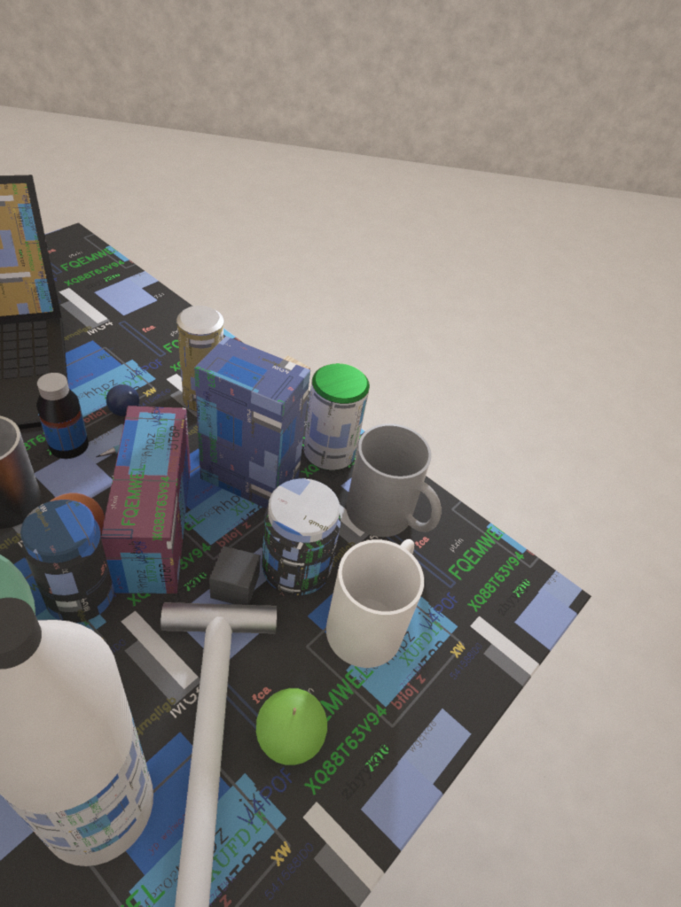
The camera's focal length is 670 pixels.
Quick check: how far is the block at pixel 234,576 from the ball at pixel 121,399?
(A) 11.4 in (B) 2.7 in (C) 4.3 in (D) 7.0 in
(A) 11.4 in
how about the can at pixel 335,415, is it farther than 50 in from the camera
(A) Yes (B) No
(B) No
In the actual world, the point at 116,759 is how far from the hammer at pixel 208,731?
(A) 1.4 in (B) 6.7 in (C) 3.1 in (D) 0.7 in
(B) 6.7 in
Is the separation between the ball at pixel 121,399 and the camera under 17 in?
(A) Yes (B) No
(B) No
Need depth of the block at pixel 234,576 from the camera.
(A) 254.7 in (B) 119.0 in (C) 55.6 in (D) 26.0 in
(D) 26.0 in
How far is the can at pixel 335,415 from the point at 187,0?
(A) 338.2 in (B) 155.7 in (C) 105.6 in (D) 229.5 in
(C) 105.6 in
